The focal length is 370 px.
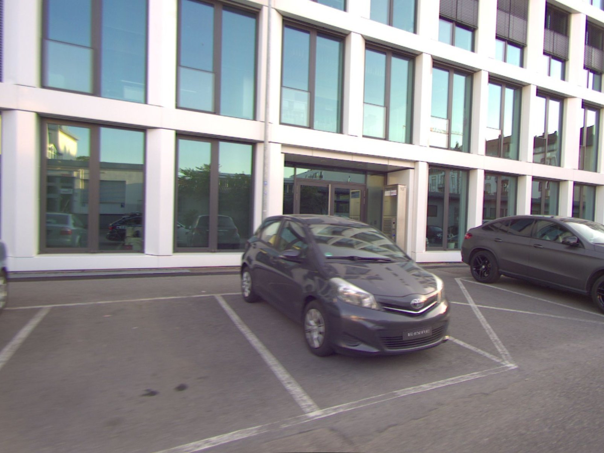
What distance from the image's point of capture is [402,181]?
487 inches

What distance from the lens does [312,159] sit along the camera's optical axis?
38.1 ft

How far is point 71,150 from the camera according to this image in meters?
8.63

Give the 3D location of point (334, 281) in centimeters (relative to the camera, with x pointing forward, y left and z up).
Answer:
(393, -35, -56)

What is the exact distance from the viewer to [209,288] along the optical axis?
7.13 metres

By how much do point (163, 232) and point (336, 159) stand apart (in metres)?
5.52

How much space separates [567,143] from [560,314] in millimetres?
12470

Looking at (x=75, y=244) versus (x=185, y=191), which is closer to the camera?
(x=75, y=244)

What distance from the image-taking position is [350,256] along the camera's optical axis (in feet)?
14.7

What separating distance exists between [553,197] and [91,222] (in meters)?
17.2

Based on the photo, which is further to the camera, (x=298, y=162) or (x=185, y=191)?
(x=185, y=191)

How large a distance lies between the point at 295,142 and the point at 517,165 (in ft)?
30.3

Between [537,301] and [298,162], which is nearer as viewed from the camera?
[537,301]

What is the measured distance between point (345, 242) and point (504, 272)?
4.79 meters

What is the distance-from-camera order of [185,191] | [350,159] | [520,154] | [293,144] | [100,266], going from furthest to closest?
[185,191] → [520,154] → [350,159] → [293,144] → [100,266]

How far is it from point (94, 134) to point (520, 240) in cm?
993

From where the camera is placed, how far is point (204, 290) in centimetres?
703

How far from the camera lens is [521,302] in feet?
22.6

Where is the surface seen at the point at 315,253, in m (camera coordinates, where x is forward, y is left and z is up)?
(4.35, -0.17, -0.30)

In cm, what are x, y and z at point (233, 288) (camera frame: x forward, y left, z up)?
(724, 132, -116)

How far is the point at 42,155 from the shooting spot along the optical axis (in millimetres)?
8390

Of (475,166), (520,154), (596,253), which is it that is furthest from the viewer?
(520,154)

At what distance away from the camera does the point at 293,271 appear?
4.46 metres
